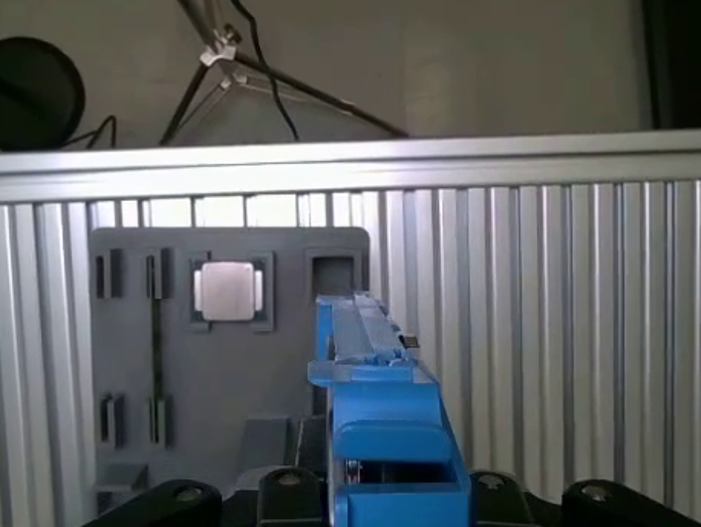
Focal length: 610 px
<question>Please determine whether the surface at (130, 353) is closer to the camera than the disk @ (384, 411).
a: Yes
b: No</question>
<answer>b</answer>
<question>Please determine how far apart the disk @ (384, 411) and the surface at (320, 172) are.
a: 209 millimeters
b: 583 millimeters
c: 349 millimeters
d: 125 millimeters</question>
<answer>c</answer>
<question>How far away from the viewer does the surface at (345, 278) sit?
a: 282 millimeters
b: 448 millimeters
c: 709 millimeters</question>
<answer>b</answer>
